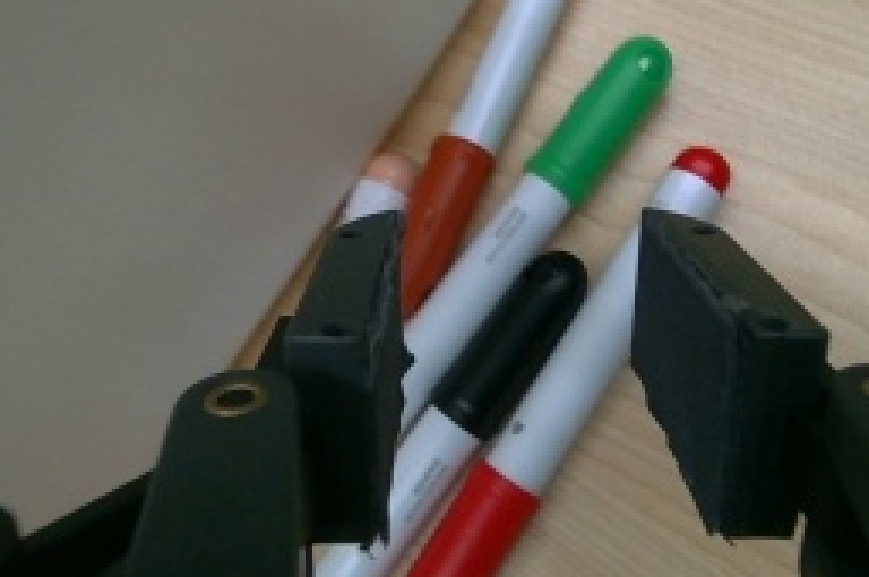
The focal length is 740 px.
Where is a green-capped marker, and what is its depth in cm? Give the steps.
Location: (599, 123)
Edges: (552, 186), (660, 46)
Apparent size = √((660 − 552)² + (186 − 46)²) = 177 px
True size ≈ 4.4 cm
Distance = focal length × true size ÷ apparent size = 740 × 4.4 ÷ 177 = 18.4 cm
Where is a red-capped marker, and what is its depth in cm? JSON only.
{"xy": [588, 351], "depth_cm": 16.5}
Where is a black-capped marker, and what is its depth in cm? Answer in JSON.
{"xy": [510, 334], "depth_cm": 16.8}
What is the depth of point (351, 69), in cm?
16.1
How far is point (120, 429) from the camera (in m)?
0.16
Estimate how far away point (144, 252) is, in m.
0.13
